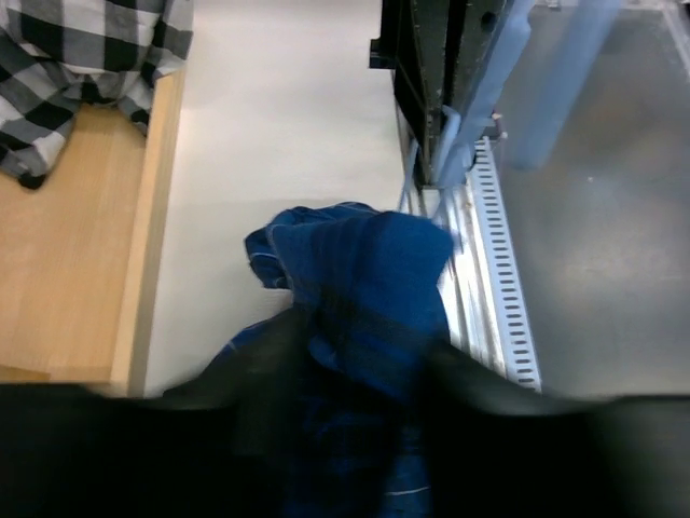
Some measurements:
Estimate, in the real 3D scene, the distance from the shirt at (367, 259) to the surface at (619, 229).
Measured point to point, the shirt at (367, 259) and the surface at (619, 229) are 0.594 m apart.
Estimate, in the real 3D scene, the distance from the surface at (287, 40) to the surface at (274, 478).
Measured point to point, the surface at (287, 40) and the surface at (274, 478) are 0.667 m apart.
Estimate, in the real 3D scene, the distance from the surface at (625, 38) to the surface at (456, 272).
Measured point to point, the surface at (625, 38) and the surface at (456, 272) are 0.551 m apart.
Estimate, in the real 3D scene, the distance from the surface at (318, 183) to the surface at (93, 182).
Measured point to point, the surface at (318, 183) and the surface at (93, 182) are 0.277 m apart.
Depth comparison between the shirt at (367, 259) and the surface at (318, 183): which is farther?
Between the shirt at (367, 259) and the surface at (318, 183), the object deeper in the scene is the surface at (318, 183).
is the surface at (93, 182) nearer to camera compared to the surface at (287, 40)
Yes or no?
yes
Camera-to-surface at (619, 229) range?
In this image, the depth of the surface at (619, 229) is roughly 0.576 m.
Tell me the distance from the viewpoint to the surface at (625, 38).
The surface at (625, 38) is at a depth of 0.713 m.
